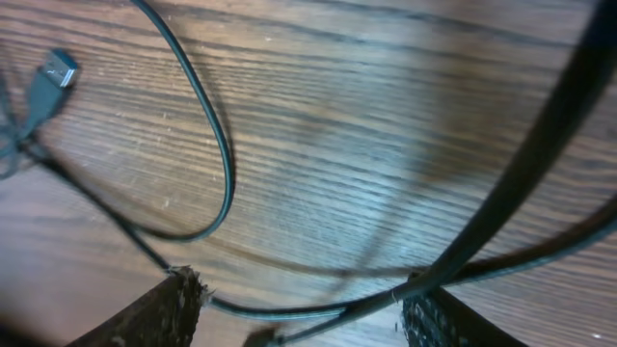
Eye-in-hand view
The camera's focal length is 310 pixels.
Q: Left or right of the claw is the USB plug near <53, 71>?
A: left
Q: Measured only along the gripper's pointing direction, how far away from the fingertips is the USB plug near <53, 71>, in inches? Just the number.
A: 3
